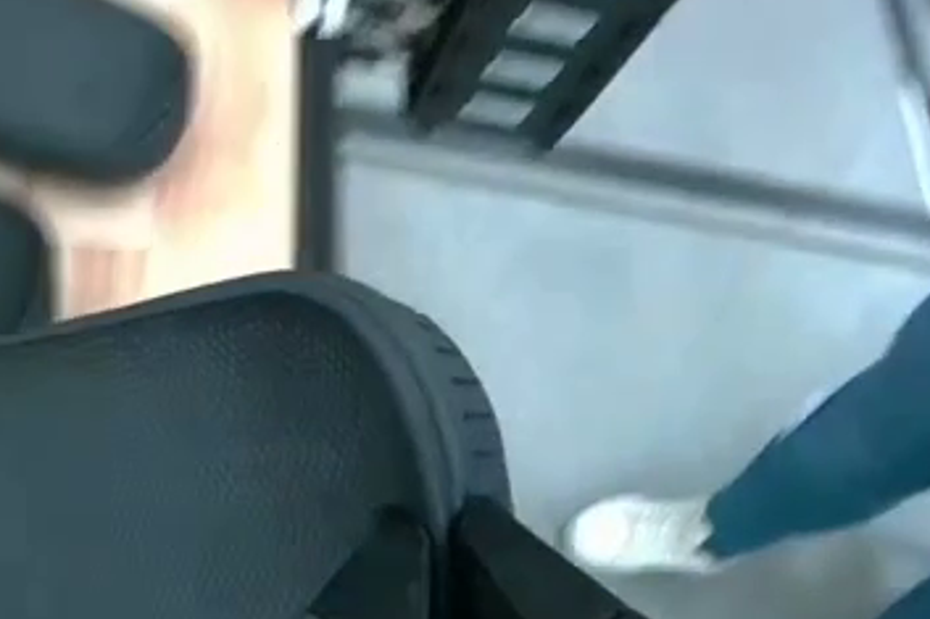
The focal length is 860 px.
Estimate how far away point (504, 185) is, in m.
1.467
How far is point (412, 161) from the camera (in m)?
1.428
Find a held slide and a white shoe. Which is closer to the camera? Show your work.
Held slide: pixel (48, 546), depth ≈ 16.2 cm
White shoe: pixel (649, 528), depth ≈ 123.0 cm
Compare the depths: 16.2 < 123.0
Answer: held slide
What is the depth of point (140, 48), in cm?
32.8
